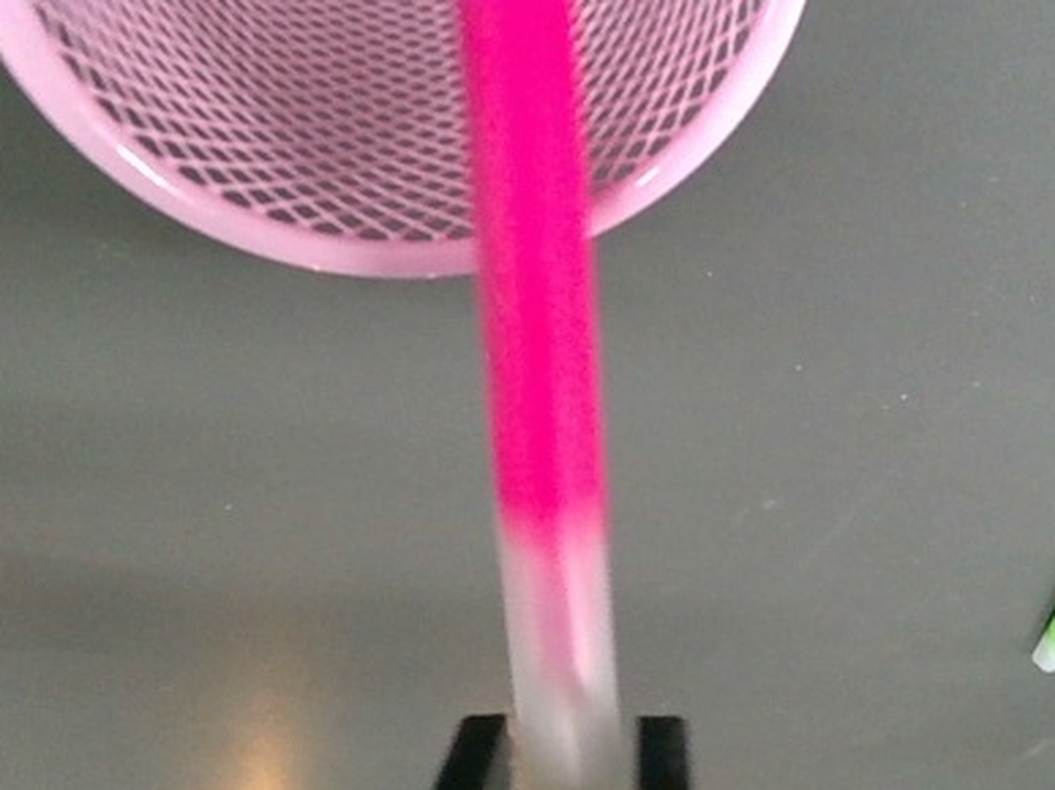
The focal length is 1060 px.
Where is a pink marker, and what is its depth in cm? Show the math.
Location: (527, 249)
Opposite edges: (480, 298), (594, 289)
Size in the image = sqrt((594 - 480)^2 + (298 - 289)^2) = 114 px
Real size ≈ 1.3 cm
Distance = focal length * real size / size in the image = 1060 * 1.3 / 114 = 12.1 cm
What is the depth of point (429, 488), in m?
0.36
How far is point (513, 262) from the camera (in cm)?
11.7
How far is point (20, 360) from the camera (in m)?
0.27
